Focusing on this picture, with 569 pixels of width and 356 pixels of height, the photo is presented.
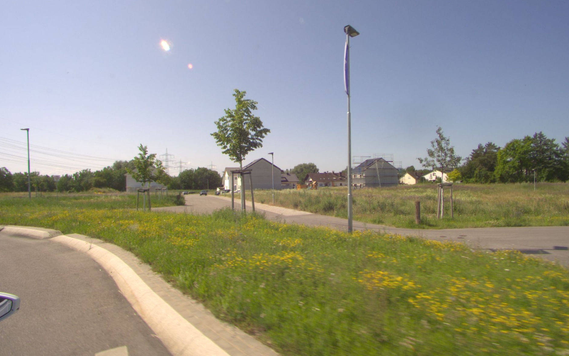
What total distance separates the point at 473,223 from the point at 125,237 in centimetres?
1288

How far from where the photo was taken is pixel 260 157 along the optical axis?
7680 cm

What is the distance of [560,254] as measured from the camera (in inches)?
295

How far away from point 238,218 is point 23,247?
213 inches

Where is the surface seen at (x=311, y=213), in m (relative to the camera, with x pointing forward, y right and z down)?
(20.01, 1.82, 2.27)

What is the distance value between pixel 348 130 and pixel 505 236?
6.48 m

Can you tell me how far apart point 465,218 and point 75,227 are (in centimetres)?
1579

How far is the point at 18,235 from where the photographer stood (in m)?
9.10

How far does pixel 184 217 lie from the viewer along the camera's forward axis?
32.3ft

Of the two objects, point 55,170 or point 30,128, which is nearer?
point 30,128

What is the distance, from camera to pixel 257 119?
31.7ft

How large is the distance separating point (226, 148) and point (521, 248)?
9.10 m

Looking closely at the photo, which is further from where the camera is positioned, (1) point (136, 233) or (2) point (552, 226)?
(2) point (552, 226)

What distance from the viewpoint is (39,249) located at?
7.03 meters

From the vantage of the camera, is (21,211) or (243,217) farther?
(21,211)

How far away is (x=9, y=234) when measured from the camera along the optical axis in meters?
9.35

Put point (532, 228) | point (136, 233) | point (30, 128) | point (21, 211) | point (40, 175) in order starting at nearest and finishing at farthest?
point (136, 233) < point (532, 228) < point (21, 211) < point (30, 128) < point (40, 175)

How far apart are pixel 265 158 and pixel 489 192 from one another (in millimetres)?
48214

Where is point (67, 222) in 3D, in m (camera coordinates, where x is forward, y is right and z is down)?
(9.53, -6.97, 1.39)

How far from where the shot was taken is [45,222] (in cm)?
1035

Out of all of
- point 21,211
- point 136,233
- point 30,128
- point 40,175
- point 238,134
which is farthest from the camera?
point 40,175

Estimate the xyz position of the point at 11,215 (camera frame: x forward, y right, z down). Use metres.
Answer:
(11.69, -10.73, 1.42)

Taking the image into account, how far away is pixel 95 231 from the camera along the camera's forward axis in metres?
8.11
